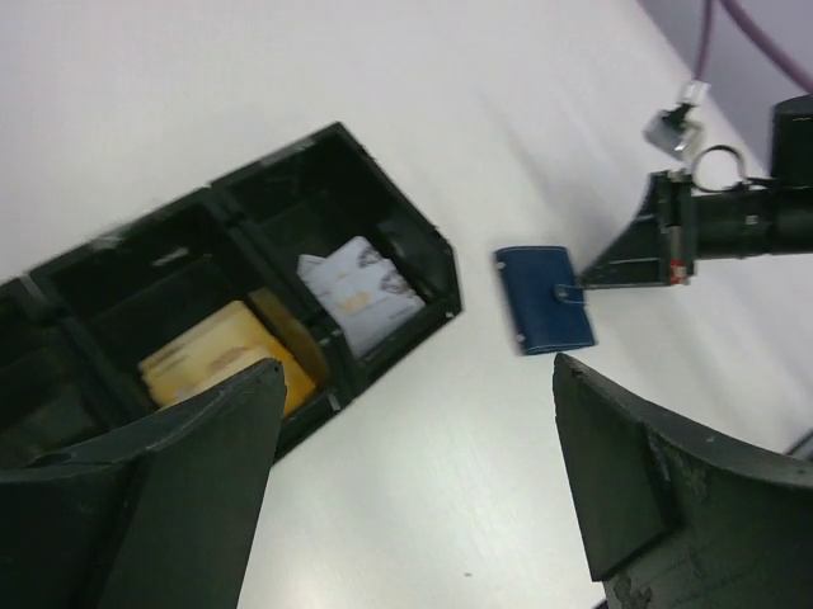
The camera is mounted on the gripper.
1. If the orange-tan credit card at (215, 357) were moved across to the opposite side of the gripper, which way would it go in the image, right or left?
Right
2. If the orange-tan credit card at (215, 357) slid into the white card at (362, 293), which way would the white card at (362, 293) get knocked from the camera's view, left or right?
Right
